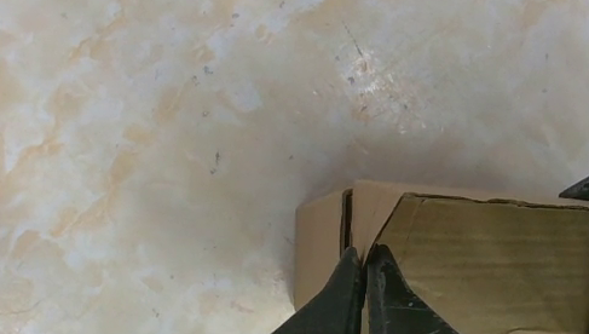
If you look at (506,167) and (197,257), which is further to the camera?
(506,167)

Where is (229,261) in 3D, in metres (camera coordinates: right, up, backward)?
(-0.030, -0.044, -0.249)

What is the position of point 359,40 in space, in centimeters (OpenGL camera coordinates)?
(3.3, 6.2, -25.7)

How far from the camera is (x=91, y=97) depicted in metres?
0.240

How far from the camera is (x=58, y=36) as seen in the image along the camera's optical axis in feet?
0.781

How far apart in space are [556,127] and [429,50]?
8.5 centimetres

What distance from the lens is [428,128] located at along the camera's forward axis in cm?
26.2

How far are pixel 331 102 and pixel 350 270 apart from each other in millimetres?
147

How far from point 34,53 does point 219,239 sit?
110mm

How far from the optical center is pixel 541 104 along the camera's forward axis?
10.67 inches

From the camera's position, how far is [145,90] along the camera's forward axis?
0.243 meters

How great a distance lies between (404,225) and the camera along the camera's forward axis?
0.157 m

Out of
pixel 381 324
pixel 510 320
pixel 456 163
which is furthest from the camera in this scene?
pixel 456 163

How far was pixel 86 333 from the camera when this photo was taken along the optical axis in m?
0.241

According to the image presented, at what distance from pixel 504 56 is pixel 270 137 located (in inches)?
5.18

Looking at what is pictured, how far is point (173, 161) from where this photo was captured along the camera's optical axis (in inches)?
9.65

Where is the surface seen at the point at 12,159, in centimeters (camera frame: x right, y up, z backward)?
(-11.6, 0.3, -23.6)

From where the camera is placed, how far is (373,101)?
258mm

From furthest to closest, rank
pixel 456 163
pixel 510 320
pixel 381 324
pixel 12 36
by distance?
pixel 456 163 > pixel 12 36 > pixel 510 320 > pixel 381 324

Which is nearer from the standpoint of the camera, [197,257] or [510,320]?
[510,320]

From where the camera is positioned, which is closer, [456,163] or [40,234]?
[40,234]

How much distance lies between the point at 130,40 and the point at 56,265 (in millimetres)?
103

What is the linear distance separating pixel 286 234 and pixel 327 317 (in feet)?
0.529
